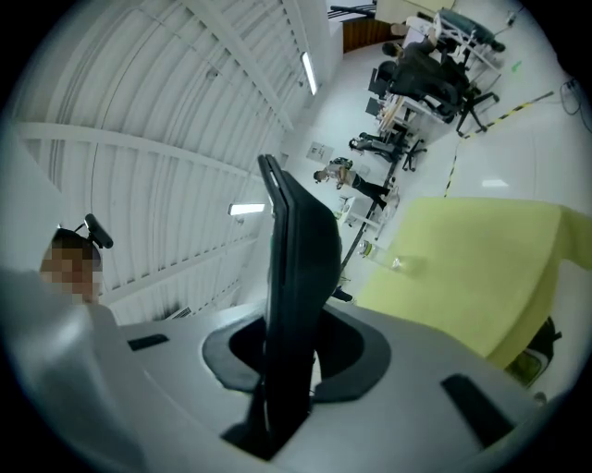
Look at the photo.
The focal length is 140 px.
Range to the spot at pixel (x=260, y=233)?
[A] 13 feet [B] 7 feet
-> [A] 13 feet
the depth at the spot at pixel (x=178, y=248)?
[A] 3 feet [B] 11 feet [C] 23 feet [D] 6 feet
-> [D] 6 feet
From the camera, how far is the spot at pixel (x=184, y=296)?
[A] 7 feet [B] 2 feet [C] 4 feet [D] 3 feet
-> [A] 7 feet
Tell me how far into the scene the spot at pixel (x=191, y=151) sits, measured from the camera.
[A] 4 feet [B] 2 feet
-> [A] 4 feet
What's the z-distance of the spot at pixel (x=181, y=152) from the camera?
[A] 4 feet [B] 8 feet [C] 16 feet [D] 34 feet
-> [A] 4 feet
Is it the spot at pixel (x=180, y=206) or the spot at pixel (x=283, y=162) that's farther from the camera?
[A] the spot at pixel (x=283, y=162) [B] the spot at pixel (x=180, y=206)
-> [A] the spot at pixel (x=283, y=162)
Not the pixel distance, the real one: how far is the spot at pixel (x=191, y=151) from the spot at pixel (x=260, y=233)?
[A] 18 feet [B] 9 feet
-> [B] 9 feet
